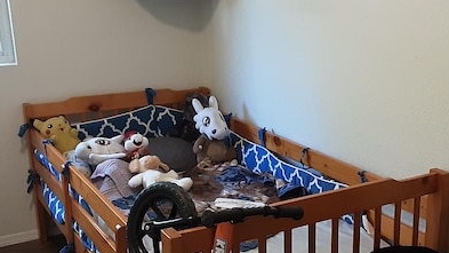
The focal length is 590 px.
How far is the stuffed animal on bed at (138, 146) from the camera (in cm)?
285.9
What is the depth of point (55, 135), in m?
2.967
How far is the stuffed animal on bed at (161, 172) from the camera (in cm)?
266.8
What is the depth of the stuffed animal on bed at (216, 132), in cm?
298.8
